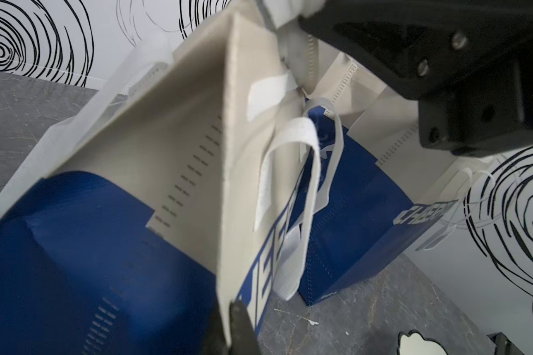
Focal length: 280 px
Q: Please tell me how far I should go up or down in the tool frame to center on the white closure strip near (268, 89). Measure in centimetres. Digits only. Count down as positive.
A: -6.2
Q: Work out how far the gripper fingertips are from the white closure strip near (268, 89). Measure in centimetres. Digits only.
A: 7.5
